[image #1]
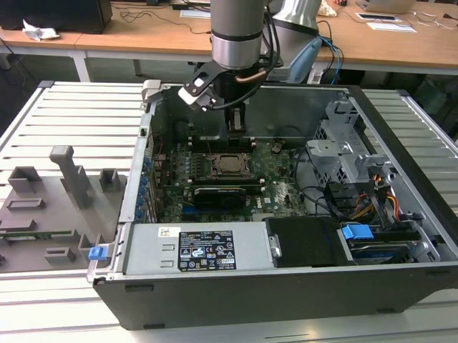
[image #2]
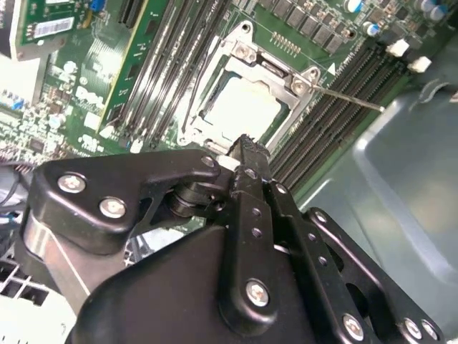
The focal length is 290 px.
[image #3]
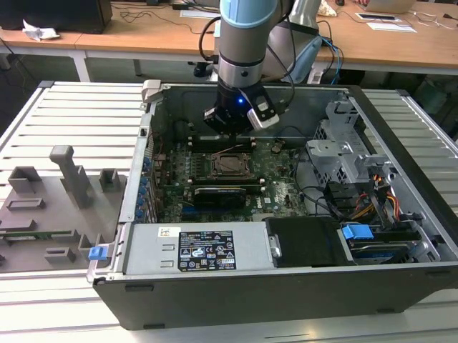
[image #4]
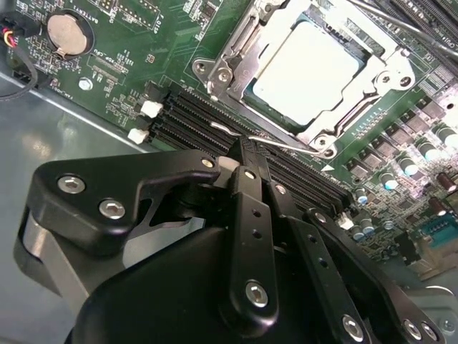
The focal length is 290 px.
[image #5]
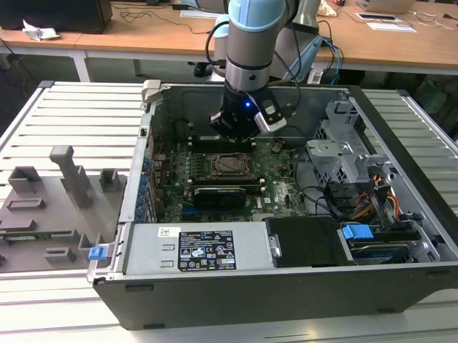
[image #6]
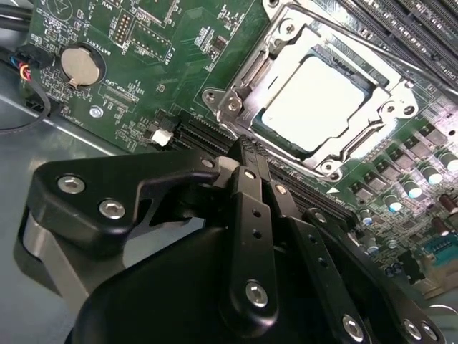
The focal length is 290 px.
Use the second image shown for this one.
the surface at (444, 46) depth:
186 mm
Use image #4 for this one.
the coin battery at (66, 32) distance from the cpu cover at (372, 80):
159 mm
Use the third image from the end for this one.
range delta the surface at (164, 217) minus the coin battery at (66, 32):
-38 mm
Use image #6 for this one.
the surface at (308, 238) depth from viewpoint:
93 mm
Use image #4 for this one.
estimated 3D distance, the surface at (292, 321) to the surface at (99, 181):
61 mm
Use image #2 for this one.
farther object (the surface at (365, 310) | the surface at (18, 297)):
The surface at (18, 297)
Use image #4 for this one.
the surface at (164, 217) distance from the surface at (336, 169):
127 mm
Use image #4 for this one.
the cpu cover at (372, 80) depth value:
146 mm
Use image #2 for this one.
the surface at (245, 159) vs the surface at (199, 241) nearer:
The surface at (199, 241)
